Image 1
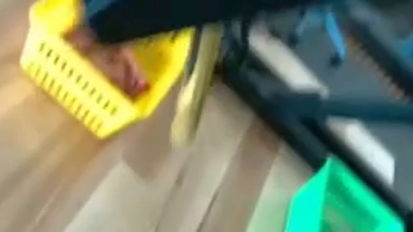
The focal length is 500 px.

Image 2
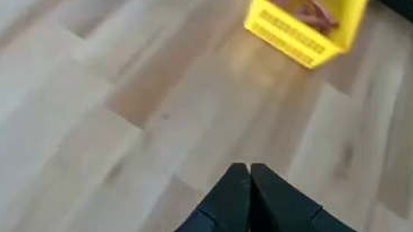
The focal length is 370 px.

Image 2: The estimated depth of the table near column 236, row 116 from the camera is 35.2 centimeters.
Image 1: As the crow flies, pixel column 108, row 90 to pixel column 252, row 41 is 33.7 centimeters.
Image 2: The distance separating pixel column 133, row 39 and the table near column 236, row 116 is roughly 12.4 centimeters.
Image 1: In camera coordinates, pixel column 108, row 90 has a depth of 36.7 centimeters.
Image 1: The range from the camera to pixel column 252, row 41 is 67.0 centimeters.
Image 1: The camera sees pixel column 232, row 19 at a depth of 13.4 centimeters.
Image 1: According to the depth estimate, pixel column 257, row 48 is 66.1 centimeters from the camera.
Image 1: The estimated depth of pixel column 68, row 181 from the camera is 35.9 centimeters.
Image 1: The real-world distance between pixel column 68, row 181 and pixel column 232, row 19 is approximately 26.0 centimeters.
